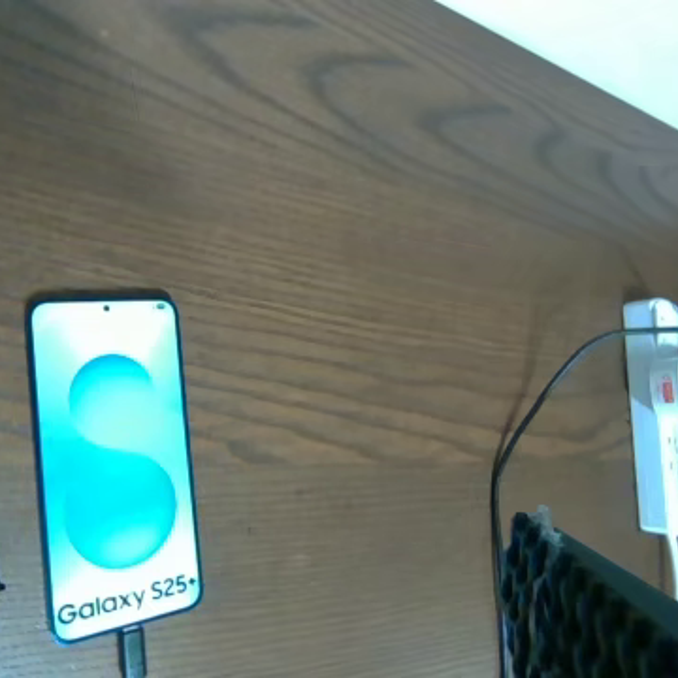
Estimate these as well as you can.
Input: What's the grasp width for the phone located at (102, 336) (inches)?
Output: ~2.9 in
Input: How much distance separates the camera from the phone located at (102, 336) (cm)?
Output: ~29.8 cm
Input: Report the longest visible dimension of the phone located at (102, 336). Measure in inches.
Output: ~6.3 in
